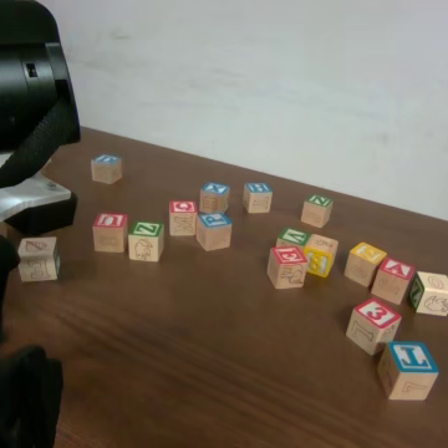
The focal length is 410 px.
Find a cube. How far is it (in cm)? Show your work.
Location: (407, 366)
Edge pixels: (377, 371), (437, 371)
Span in the image = 437 - 377 = 60 px
Physical span: about 4.4 cm
Distance = focal length * physical span / span in the image = 410 * 4.4 / 60 = 30.1 cm
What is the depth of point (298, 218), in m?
0.537
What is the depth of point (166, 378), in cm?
29.5
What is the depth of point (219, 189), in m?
0.515
